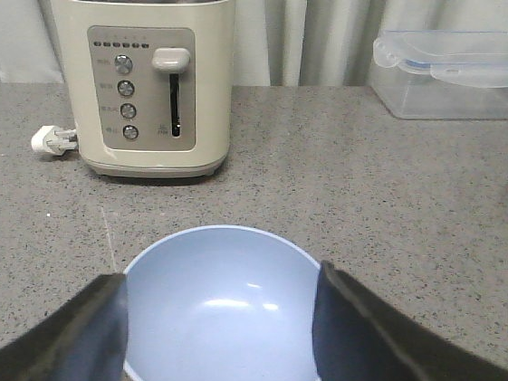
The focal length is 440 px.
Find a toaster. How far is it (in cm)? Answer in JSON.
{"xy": [145, 86], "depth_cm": 37.1}
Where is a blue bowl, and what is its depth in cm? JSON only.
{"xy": [224, 326], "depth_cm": 30.7}
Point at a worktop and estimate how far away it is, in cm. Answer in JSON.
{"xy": [400, 199], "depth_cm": 43.2}
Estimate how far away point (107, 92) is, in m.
0.38
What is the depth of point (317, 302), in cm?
11.1
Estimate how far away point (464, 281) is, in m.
0.35
